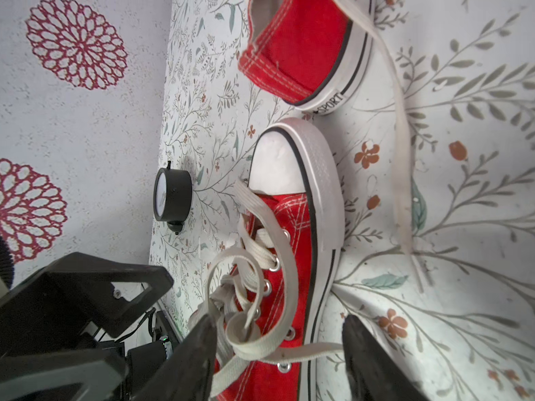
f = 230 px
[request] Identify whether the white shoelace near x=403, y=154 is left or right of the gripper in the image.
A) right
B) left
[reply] A) right
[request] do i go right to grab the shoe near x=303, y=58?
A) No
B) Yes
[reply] B) Yes
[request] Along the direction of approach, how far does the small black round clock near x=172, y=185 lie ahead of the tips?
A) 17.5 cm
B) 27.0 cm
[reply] B) 27.0 cm
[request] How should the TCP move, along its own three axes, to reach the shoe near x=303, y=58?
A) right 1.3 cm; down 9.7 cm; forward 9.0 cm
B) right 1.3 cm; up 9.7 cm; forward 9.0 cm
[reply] B) right 1.3 cm; up 9.7 cm; forward 9.0 cm
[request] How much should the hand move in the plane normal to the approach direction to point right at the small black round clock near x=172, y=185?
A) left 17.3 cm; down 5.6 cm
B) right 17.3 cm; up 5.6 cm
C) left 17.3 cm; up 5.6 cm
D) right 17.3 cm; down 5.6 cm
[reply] A) left 17.3 cm; down 5.6 cm
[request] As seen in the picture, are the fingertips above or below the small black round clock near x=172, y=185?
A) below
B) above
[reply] A) below
